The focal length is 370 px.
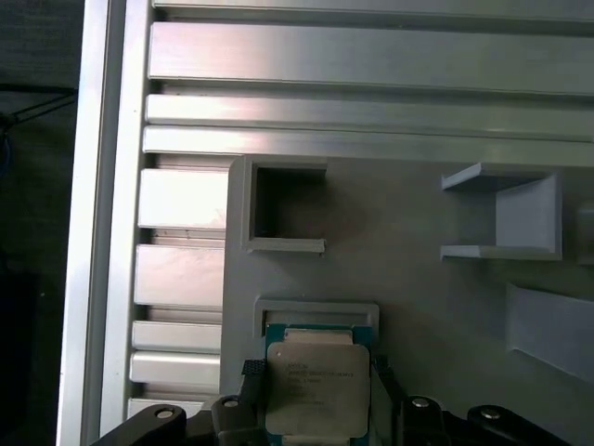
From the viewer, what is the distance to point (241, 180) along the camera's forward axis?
0.19 meters

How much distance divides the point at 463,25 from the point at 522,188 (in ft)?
0.32

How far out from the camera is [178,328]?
19.1cm

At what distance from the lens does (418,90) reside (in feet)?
0.64

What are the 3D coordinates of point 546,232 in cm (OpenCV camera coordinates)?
(10.1, 0.2, 14.6)

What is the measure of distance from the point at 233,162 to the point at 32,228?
1.14 metres

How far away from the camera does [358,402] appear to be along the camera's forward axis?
148 millimetres

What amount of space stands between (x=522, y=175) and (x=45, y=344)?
1248mm

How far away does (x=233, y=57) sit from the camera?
0.20m

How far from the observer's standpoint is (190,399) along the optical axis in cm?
19.0

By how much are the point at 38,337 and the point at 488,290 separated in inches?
48.12

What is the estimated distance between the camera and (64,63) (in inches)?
43.13

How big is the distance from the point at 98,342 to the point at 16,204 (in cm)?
112.9

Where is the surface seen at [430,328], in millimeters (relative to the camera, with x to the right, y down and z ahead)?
(67, 50, 181)

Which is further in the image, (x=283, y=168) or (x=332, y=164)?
(x=332, y=164)

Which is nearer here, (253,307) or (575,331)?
(575,331)

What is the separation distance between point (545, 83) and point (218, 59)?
174 mm

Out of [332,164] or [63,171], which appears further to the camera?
[63,171]

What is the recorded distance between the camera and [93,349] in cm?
19.2

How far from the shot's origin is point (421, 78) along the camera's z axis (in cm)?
19.4

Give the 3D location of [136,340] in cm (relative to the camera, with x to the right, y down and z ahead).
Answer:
(-8.3, 5.9, 19.1)

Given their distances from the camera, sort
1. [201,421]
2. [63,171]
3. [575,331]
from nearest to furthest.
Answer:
[201,421] < [575,331] < [63,171]

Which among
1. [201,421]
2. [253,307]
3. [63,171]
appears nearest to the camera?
[201,421]
